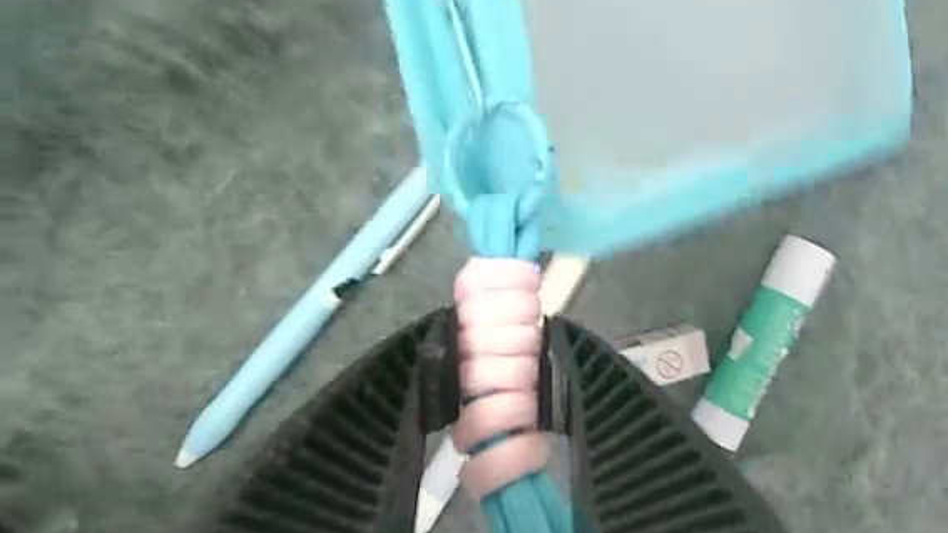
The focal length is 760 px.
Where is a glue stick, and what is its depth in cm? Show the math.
Pixel: (759, 343)
Opposite edges: (736, 328), (786, 354)
Apparent span = sqrt((786 - 736)^2 + (354 - 328)^2) = 56 px
Physical span ≈ 2.0 cm
Distance = focal length * physical span / apparent span = 760 * 2.0 / 56 = 27.1 cm
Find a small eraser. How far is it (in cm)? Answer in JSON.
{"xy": [659, 358], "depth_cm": 28.3}
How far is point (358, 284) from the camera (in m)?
0.264
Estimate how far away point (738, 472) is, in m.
0.095
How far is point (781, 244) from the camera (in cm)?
29.5
